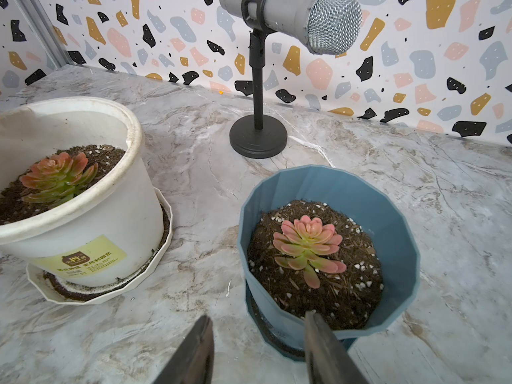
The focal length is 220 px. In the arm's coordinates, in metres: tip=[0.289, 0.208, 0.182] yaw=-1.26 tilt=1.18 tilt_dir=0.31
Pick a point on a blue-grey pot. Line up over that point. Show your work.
Blue-grey pot: pixel (395, 242)
Spot straight below the gripper: (260, 371)
Error right in the picture ≈ 0.112 m
Error up in the picture ≈ 0.074 m
Picture right, in the arm's axes = (cos(yaw), sin(yaw)) = (cos(-1.26), sin(-1.26)) = (0.306, -0.952)
Picture up, in the arm's axes = (-sin(yaw), cos(yaw)) = (0.952, 0.306)
Move = error right × picture right + error up × picture up = 0.112 × (0.306, -0.952) + 0.074 × (0.952, 0.306) = (0.105, -0.084) m
New position = tip + move = (0.289, 0.208) + (0.105, -0.084) = (0.394, 0.124) m
Length of the move = √(0.105² + (-0.084)²) = 0.134 m
Lined up before the move (within 0.02 m)? 0.134 ≥ 0.02, so no
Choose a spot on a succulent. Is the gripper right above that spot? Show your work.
Succulent: pixel (307, 247)
Spot straight below the gripper: (260, 371)
Error right in the picture ≈ 0.040 m
Error up in the picture ≈ 0.074 m
Picture right, in the arm's axes = (cos(yaw), sin(yaw)) = (cos(-1.26), sin(-1.26)) = (0.306, -0.952)
Picture up, in the arm's axes = (-sin(yaw), cos(yaw)) = (0.952, 0.306)
Move = error right × picture right + error up × picture up = 0.040 × (0.306, -0.952) + 0.074 × (0.952, 0.306) = (0.083, -0.015) m
New position = tip + move = (0.289, 0.208) + (0.083, -0.015) = (0.372, 0.193) m
Length of the move = √(0.083² + (-0.015)²) = 0.084 m
Lined up (within 0.02 m)? 0.084 ≥ 0.02, so no
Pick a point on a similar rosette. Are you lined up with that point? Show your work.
Similar rosette: pixel (57, 176)
Spot straight below the gripper: (260, 371)
Error right in the picture ≈ -0.197 m
Error up in the picture ≈ 0.129 m
Picture right, in the arm's axes = (cos(yaw), sin(yaw)) = (cos(-1.26), sin(-1.26)) = (0.306, -0.952)
Picture up, in the arm's axes = (-sin(yaw), cos(yaw)) = (0.952, 0.306)
Move = error right × picture right + error up × picture up = -0.197 × (0.306, -0.952) + 0.129 × (0.952, 0.306) = (0.063, 0.227) m
New position = tip + move = (0.289, 0.208) + (0.063, 0.227) = (0.352, 0.435) m
Length of the move = √(0.063² + 0.227²) = 0.236 m
Lined up (within 0.02 m)? 0.236 ≥ 0.02, so no
